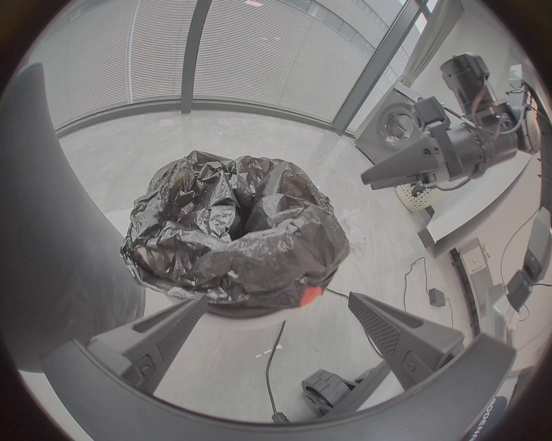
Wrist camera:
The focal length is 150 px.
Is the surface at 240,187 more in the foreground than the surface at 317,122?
yes
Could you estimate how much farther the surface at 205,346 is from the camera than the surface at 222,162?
4.1 cm
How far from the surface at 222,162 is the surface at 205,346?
36.9 cm
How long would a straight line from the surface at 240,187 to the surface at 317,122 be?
141.4 cm
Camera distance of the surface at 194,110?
75.2 cm
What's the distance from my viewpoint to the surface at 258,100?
93.9 cm
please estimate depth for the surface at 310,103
109.4 cm
